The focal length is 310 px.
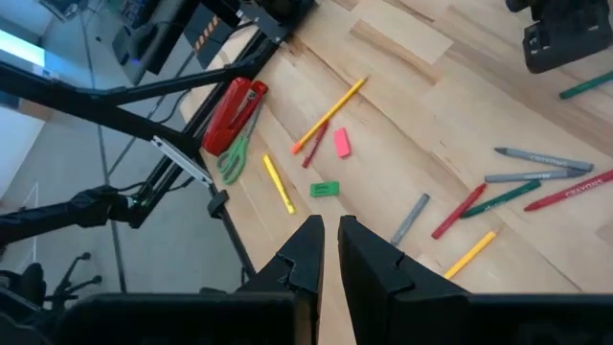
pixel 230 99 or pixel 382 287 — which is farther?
pixel 230 99

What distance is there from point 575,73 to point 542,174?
0.394 feet

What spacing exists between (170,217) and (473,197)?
2.233 meters

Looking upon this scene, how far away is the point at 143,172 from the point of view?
8.748 feet

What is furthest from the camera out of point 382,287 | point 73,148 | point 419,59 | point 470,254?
point 73,148

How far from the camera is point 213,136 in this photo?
0.634 m

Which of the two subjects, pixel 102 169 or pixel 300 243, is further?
pixel 102 169

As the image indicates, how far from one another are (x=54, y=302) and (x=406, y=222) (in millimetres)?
3335

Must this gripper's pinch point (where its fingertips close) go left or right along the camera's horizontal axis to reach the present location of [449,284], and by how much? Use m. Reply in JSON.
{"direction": "right", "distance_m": 0.019}

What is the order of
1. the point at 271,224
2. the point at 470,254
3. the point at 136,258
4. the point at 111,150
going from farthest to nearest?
1. the point at 111,150
2. the point at 136,258
3. the point at 271,224
4. the point at 470,254

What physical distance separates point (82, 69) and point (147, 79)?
3.271m

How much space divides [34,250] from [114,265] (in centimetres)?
195.1

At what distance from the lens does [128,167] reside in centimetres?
286.2

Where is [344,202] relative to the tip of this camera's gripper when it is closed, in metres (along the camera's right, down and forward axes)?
(0.050, 0.023, 0.358)

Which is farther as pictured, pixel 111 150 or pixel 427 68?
pixel 111 150

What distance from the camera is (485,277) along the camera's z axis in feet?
1.112

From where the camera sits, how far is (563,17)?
263 mm

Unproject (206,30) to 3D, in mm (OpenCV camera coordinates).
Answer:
(-837, -1246, 2656)

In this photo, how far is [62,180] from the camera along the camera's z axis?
383.2 centimetres

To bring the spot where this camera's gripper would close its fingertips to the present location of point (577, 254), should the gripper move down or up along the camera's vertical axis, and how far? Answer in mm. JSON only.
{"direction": "down", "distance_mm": 59}

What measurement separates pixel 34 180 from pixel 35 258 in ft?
4.803

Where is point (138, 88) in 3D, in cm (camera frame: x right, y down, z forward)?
(-30.8, -16.1, 57.4)

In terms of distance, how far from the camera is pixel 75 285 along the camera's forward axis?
286.8cm

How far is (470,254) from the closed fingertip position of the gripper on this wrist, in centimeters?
30.7

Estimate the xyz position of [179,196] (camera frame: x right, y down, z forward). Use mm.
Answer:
(-897, 158, 2239)

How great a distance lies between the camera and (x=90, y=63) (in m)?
4.059

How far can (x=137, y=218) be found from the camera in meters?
0.786
